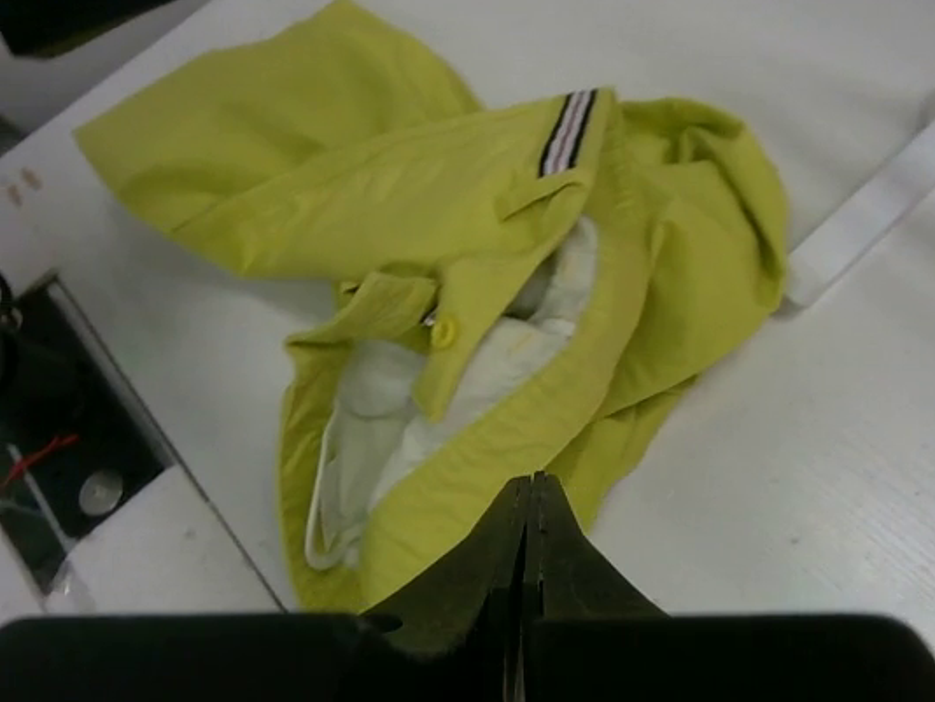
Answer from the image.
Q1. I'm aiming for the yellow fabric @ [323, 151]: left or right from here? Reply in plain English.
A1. For the yellow fabric @ [323, 151], it's left.

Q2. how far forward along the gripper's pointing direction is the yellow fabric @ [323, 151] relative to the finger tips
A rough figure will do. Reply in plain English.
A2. Close to 14 in.

